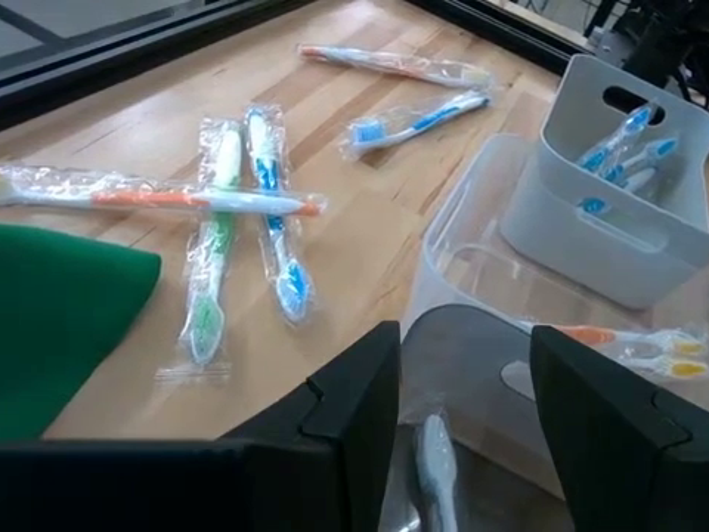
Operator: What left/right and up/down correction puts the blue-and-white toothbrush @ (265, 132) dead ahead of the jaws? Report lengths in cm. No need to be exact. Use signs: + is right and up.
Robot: (-12, +3)
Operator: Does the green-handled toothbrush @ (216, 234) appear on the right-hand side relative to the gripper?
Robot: no
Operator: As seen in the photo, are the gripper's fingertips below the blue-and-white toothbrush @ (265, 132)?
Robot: yes
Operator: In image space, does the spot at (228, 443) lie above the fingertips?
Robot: no
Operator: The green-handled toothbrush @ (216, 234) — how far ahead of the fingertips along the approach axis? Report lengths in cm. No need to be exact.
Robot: 16
